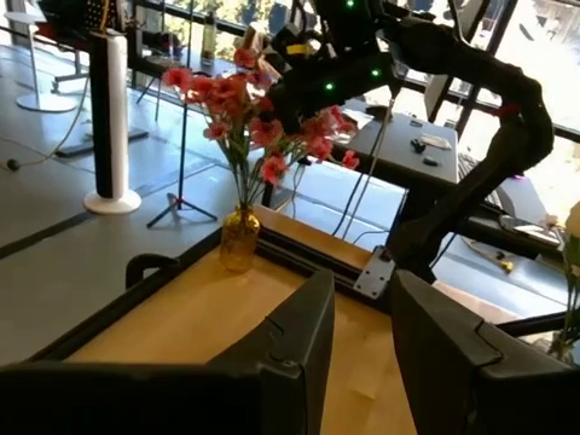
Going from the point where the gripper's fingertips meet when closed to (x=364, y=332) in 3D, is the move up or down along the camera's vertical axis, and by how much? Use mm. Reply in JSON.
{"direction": "down", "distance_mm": 178}

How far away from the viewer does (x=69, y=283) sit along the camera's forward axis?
5.821 feet

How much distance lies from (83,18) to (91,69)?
1.293 ft

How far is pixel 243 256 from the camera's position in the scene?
28.97 inches

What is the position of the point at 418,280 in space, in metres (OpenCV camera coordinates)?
(0.031, 0.015, 0.091)

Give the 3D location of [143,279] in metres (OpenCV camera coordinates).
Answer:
(-0.239, 0.103, 0.665)

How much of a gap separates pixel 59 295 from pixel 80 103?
225.1 centimetres

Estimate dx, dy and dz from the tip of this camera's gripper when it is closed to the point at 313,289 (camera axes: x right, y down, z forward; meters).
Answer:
(-0.015, -0.004, -0.018)

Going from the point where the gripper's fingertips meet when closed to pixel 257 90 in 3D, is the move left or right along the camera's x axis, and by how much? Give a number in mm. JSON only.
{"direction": "left", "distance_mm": 59}

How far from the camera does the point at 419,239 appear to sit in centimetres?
68.8

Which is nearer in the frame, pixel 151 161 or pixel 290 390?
pixel 290 390

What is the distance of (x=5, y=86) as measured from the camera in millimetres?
3526

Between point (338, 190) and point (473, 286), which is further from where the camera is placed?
point (338, 190)

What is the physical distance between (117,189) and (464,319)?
244.6cm

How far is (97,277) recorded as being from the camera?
1829 mm

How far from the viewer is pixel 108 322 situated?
0.579 m

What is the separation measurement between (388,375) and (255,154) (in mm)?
396

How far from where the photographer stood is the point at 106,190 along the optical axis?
228.7 centimetres

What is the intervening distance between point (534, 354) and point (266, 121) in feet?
1.573

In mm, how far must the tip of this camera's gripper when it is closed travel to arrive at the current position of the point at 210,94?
440

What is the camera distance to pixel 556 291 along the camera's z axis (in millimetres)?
2477

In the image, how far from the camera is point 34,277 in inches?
69.64

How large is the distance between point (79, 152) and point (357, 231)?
1962mm

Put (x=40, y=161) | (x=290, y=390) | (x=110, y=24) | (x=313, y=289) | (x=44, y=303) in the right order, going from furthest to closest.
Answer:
(x=40, y=161)
(x=110, y=24)
(x=44, y=303)
(x=313, y=289)
(x=290, y=390)

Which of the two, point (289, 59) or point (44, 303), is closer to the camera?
point (289, 59)

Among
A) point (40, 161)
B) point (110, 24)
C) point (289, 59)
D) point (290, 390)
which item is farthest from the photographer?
point (40, 161)

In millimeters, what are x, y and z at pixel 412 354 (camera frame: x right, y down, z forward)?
(26, 29, 81)
